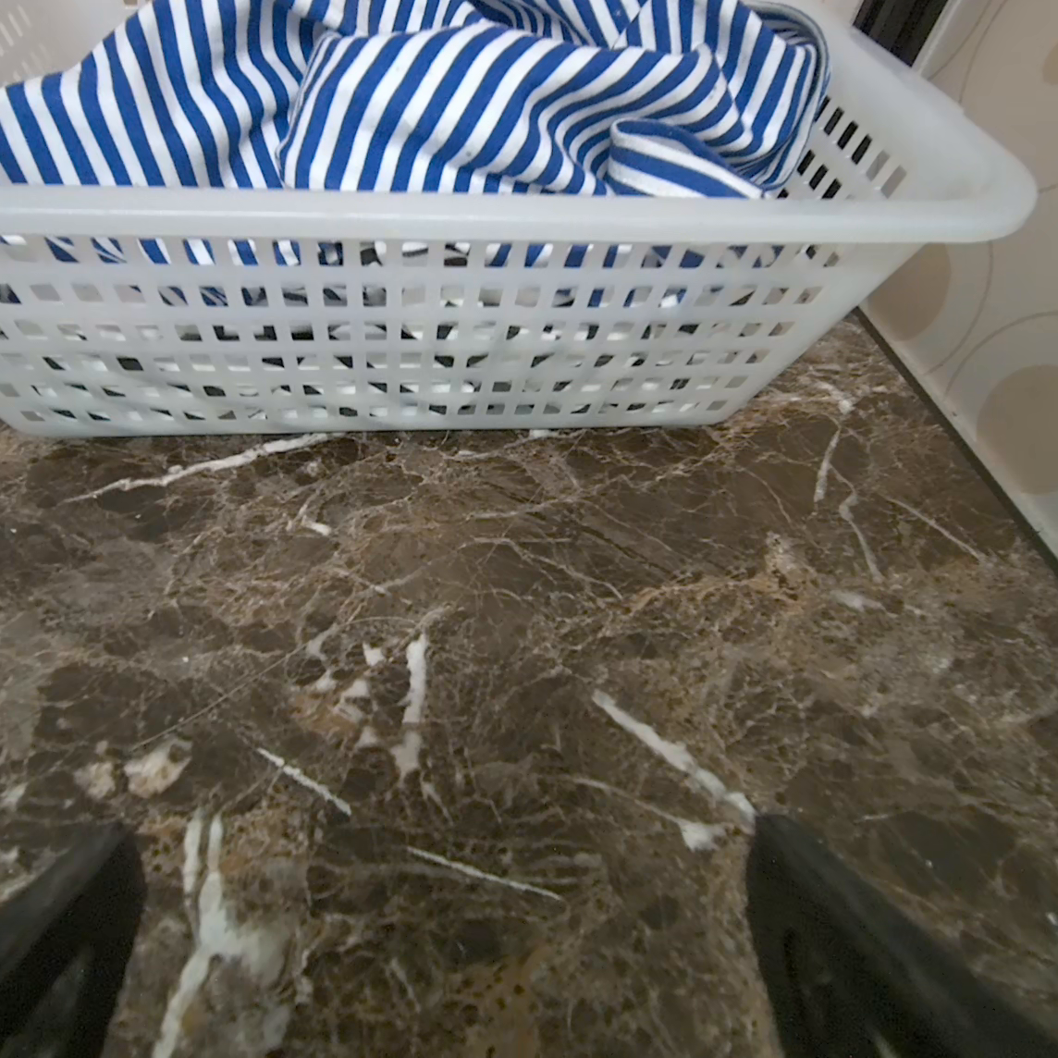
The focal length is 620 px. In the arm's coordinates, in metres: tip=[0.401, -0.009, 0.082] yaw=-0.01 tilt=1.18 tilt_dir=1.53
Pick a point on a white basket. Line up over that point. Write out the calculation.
White basket: at (447, 331)
Where the gripper would land: (428, 936)
Error right in the image ≈ 0.001 m
Error up in the image ≈ 0.133 m
Image right, in the arm's axes = (cos(yaw), sin(yaw)) = (cos(-0.01), sin(-0.01)) = (1.000, -0.010)
Image up, in the arm's axes = (-sin(yaw), cos(yaw)) = (0.010, 1.000)
Move = error right * image right + error up * image up = 0.001 * (1.000, -0.010) + 0.133 * (0.010, 1.000) = (0.002, 0.133) m
New position = tip + move = (0.401, -0.009) + (0.002, 0.133) = (0.403, 0.124) m
Distance to move = sqrt(0.002^2 + 0.133^2) = 0.133 m
Lined up already (within 0.02 m)? 0.133 >= 0.02, so no
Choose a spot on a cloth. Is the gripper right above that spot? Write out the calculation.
Cloth: at (472, 69)
Where the gripper would land: (428, 936)
Error right in the image ≈ 0.004 m
Error up in the image ≈ 0.173 m
Image right, in the arm's axes = (cos(yaw), sin(yaw)) = (cos(-0.01), sin(-0.01)) = (1.000, -0.010)
Image up, in the arm's axes = (-sin(yaw), cos(yaw)) = (0.010, 1.000)
Move = error right * image right + error up * image up = 0.004 * (1.000, -0.010) + 0.173 * (0.010, 1.000) = (0.006, 0.173) m
New position = tip + move = (0.401, -0.009) + (0.006, 0.173) = (0.407, 0.164) m
Distance to move = sqrt(0.006^2 + 0.173^2) = 0.173 m
Lined up (within 0.02 m)? 0.173 >= 0.02, so no
